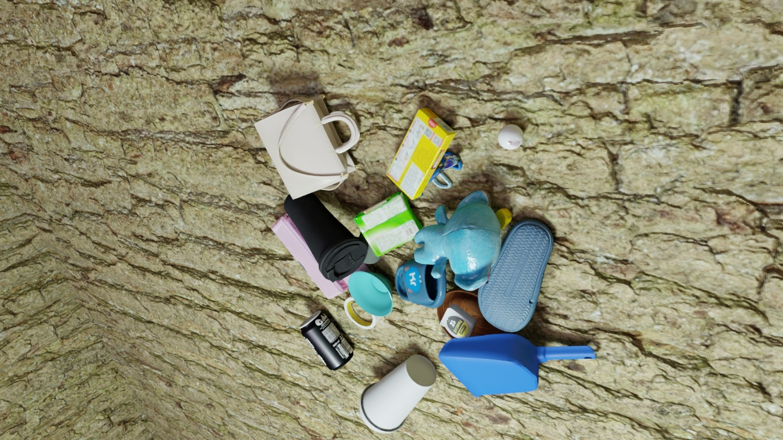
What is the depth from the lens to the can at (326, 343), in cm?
146.3
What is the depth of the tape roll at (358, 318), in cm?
136.6
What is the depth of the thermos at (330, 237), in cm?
118.1
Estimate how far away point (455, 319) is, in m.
1.08
